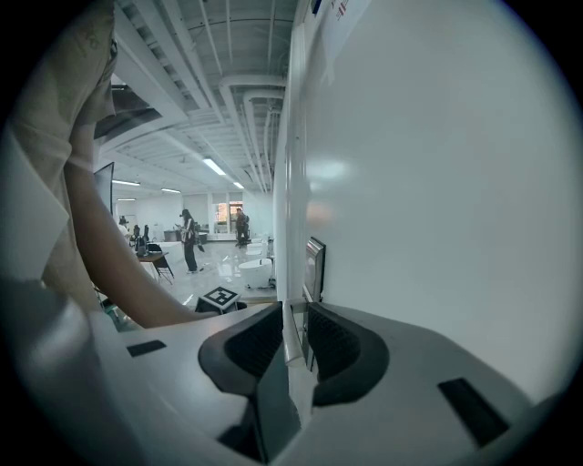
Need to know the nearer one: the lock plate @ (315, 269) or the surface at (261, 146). The lock plate @ (315, 269).
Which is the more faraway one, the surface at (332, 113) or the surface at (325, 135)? The surface at (325, 135).
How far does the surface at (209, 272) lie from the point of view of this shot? Approx. 308 cm.
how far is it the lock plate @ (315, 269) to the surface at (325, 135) Approx. 21 cm.
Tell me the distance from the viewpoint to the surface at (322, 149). Approx. 20 cm.
